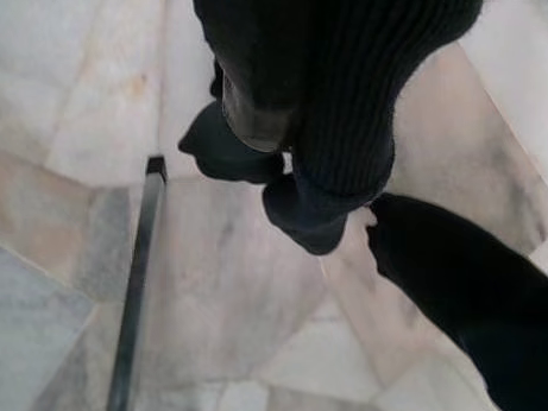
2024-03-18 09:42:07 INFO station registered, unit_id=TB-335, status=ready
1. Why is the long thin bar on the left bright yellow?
It's not yellow; it's dark grey.
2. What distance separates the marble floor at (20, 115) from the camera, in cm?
The range from the camera to the marble floor at (20, 115) is 63.6 cm.
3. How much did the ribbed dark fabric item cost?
The photo can't show what the ribbed dark fabric item cost.
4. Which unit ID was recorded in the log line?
The log line recorded the unit ID TB-335.
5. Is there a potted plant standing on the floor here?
No, there is no potted plant in view.
